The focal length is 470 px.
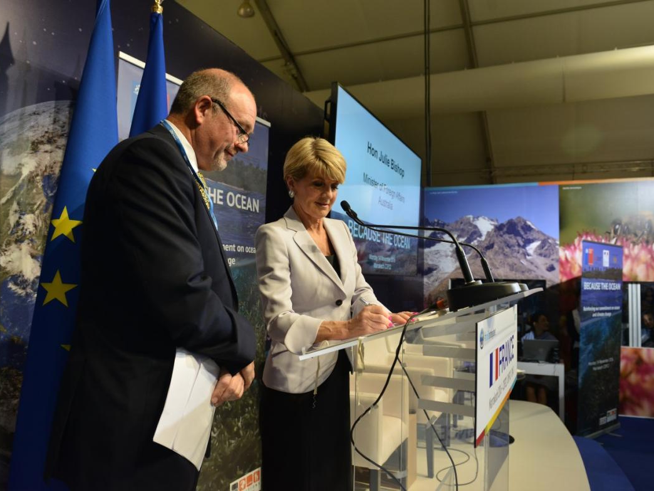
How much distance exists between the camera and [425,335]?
3.75 ft

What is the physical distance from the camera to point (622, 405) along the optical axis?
5.07 m

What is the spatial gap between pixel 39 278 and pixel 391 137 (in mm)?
3168

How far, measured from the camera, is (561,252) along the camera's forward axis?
17.7 feet

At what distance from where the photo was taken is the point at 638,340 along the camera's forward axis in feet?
16.6

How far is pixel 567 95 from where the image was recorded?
5.10m

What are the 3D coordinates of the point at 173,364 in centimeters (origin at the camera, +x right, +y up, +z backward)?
(-30, -23, -92)

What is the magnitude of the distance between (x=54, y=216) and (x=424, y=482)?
1.26 meters

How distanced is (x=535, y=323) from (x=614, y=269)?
100cm

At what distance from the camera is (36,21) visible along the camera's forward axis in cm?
152

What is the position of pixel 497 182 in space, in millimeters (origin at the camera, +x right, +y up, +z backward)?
(2960, 1090, -8076)

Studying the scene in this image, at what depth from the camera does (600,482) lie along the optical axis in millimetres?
2911

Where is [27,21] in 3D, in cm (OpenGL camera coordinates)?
(-94, 70, -150)

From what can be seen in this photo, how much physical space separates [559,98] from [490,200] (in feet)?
4.39

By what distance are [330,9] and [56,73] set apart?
482 centimetres

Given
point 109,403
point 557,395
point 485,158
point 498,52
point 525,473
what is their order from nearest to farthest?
point 109,403 < point 525,473 < point 557,395 < point 498,52 < point 485,158

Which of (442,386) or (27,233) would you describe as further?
(27,233)

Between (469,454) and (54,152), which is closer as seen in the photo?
(469,454)

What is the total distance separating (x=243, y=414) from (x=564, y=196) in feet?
14.9

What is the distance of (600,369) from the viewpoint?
4712 mm

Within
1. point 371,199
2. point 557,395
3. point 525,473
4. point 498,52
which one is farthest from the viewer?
point 498,52

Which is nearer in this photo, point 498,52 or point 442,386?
point 442,386

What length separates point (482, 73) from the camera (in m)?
5.24
